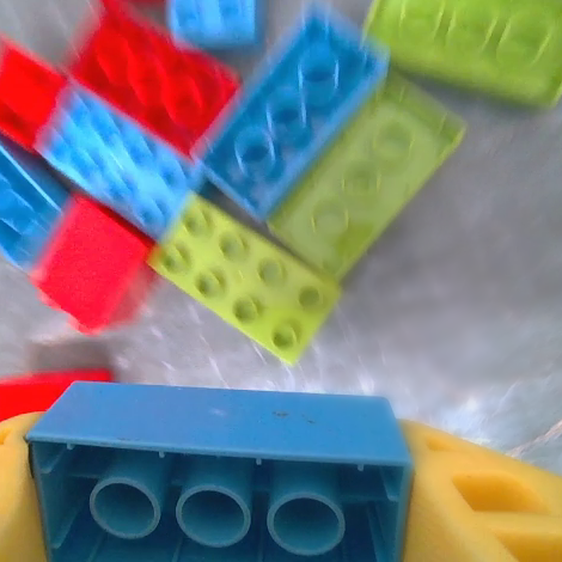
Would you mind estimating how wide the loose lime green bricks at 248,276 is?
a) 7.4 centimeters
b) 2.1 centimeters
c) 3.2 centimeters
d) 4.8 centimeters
c
